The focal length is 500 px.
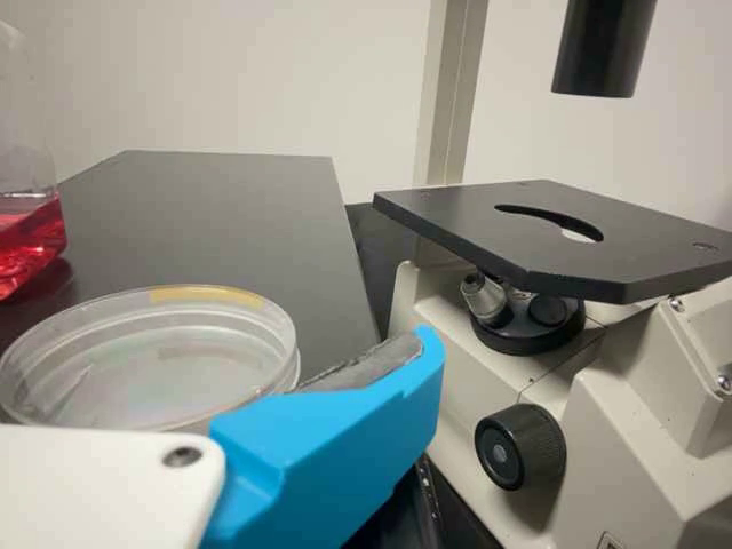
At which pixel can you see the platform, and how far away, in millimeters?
(205, 216), 375 millimeters

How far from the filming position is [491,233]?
11.61 inches

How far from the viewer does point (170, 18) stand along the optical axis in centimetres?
90.8

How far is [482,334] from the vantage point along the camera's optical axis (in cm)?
34.5

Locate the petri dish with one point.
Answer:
[280,372]

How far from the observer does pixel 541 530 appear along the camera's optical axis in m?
0.301

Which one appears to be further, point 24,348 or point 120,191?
point 120,191

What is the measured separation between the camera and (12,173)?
0.788 ft

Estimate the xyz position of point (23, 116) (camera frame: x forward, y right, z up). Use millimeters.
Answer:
(249, -169, 78)

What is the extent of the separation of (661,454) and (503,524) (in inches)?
4.49

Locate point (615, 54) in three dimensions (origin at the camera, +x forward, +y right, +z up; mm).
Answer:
(279, 138, 122)

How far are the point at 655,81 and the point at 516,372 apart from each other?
23.96 inches

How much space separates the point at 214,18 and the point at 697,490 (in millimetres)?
981

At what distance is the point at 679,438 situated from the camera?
0.250 meters

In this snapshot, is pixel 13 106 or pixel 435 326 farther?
pixel 435 326

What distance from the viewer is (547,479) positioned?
28.0cm

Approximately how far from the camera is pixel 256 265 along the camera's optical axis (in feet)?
0.961

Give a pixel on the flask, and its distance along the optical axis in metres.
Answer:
(22, 236), 0.249 metres

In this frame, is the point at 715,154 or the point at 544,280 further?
the point at 715,154

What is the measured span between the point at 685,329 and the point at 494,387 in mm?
118
